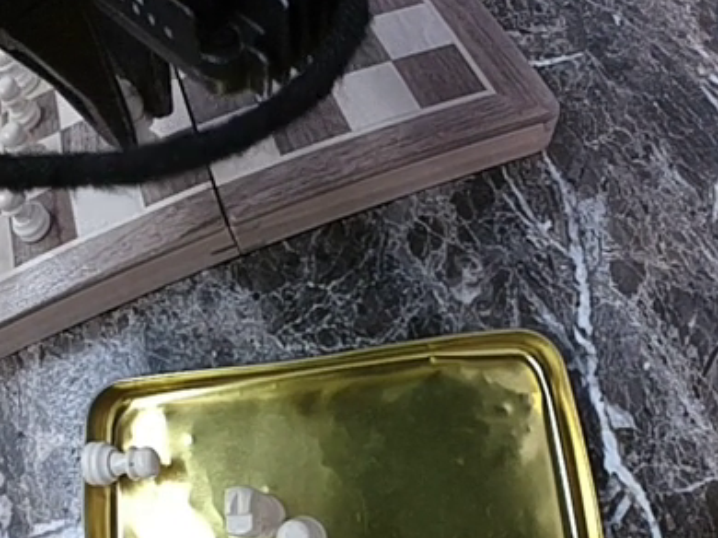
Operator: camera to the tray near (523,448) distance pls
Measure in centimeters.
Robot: 21.1 centimeters.
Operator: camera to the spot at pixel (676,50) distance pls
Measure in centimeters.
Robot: 29.8 centimeters.
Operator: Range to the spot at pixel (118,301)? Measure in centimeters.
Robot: 24.2 centimeters.
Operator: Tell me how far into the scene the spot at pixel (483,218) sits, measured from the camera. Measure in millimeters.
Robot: 256 millimeters.
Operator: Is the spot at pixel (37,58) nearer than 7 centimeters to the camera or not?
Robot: No.
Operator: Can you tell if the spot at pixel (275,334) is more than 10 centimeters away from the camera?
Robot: Yes.
